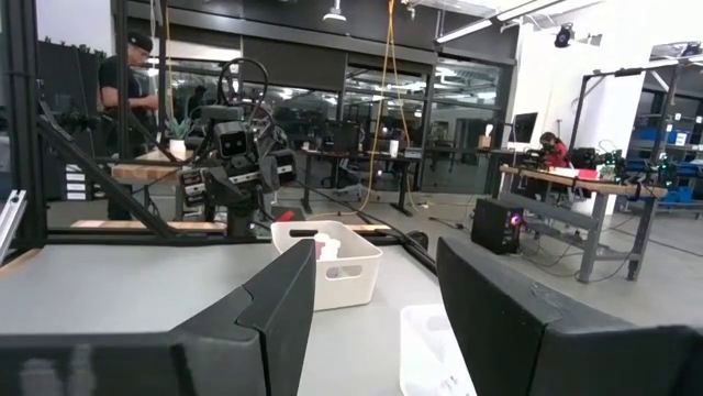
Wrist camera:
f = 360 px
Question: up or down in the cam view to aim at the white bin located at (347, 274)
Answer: down

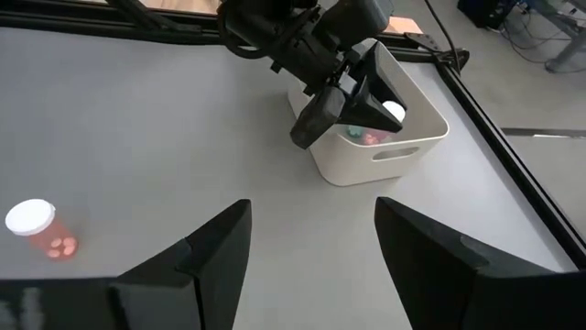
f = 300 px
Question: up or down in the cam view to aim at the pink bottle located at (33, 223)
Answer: down

